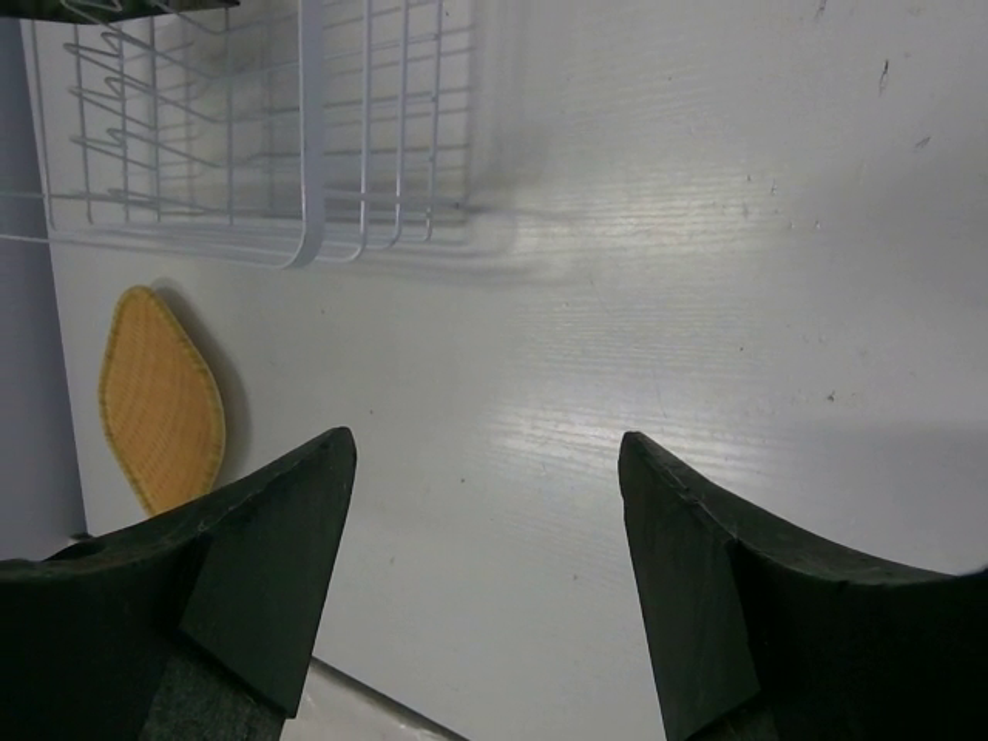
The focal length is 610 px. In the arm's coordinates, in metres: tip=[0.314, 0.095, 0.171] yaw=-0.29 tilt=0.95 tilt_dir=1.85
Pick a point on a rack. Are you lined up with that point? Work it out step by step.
Rack: at (266, 131)
Going straight down, the gripper lands at: (707, 376)
Offset right in the image ≈ -0.320 m
Offset up in the image ≈ 0.154 m
Image right, in the arm's axes = (cos(yaw), sin(yaw)) = (cos(-0.29), sin(-0.29)) = (0.958, -0.286)
Image up, in the arm's axes = (-sin(yaw), cos(yaw)) = (0.286, 0.958)
Move = offset right · image right + offset up · image up = -0.320 · (0.958, -0.286) + 0.154 · (0.286, 0.958) = (-0.263, 0.239) m
Target = tip + move = (0.314, 0.095) + (-0.263, 0.239) = (0.051, 0.334) m
Distance to move = √((-0.263)² + 0.239²) = 0.355 m
Lined up (within 0.02 m)? 0.355 ≥ 0.02, so no
